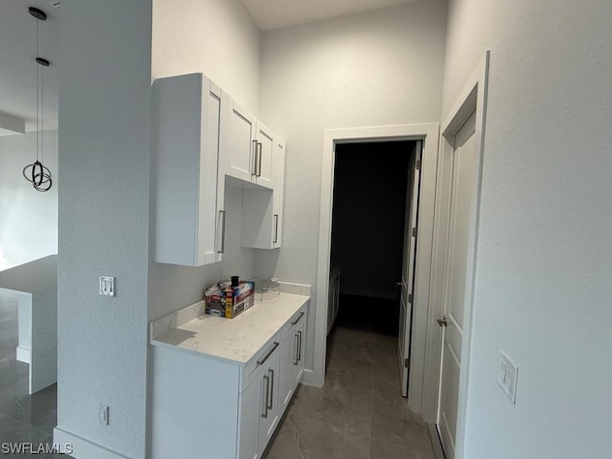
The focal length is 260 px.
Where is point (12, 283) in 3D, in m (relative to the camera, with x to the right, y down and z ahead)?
(-2.55, 0.47, 2.24)

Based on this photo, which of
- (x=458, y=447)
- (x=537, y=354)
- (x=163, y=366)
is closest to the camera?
(x=537, y=354)

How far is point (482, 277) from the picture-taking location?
1057mm

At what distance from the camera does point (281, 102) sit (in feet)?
7.95

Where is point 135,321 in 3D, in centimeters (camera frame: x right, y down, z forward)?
(-96, 52, 145)

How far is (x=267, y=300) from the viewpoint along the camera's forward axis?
2.20 m

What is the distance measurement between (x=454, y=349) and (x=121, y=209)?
7.02ft

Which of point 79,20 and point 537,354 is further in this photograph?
point 79,20

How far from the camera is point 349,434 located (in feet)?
6.04

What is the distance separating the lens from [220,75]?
6.40 feet

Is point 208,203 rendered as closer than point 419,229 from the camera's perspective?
Yes

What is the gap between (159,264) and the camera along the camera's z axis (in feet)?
4.84

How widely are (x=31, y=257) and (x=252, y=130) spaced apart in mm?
6186

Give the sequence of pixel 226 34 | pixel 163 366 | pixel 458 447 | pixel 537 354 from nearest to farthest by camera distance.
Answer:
pixel 537 354 < pixel 458 447 < pixel 163 366 < pixel 226 34

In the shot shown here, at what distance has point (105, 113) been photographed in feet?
4.92

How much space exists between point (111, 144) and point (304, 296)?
5.84 feet

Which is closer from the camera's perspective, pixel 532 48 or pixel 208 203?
pixel 532 48

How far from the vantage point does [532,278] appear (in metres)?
0.72

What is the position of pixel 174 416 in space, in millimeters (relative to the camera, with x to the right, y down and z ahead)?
(-732, 1045, 1438)

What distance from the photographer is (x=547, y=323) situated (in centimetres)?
64

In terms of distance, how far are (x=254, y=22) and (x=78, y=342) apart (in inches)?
112

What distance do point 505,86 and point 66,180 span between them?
2.32m

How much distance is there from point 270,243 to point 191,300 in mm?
770
